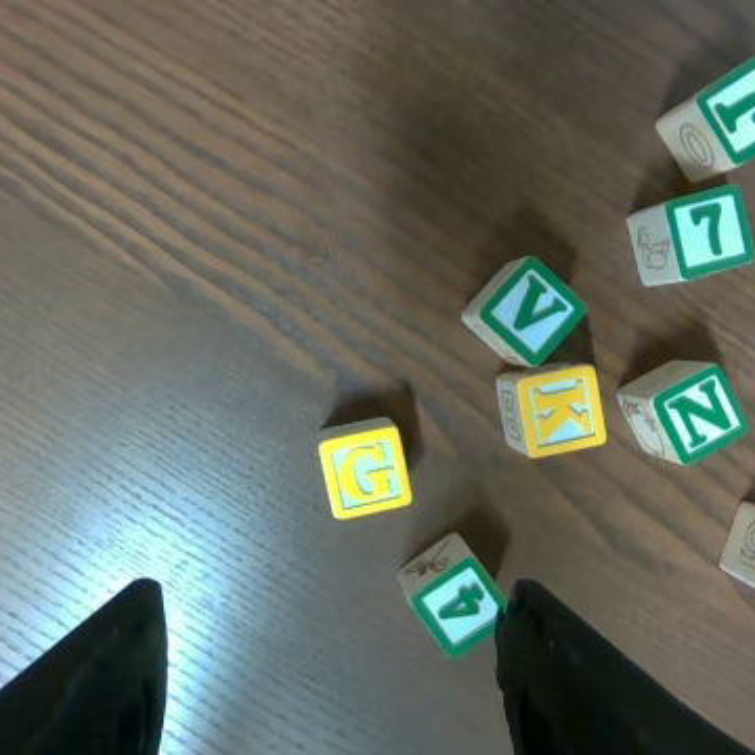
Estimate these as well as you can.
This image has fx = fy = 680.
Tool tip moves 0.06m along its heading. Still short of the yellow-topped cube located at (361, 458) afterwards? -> yes
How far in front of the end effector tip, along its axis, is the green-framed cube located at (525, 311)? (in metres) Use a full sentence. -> Along where the gripper points, the separation between its tips and the green-framed cube located at (525, 311) is 0.164m.
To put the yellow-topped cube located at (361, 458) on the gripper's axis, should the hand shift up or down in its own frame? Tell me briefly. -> Go down.
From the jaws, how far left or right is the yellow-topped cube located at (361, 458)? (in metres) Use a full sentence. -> The horizontal offset in the image from the tool tip to the yellow-topped cube located at (361, 458) is 0.013m to the right.
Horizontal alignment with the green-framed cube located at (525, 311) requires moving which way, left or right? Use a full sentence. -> To line up with the green-framed cube located at (525, 311), the gripper must shift right.
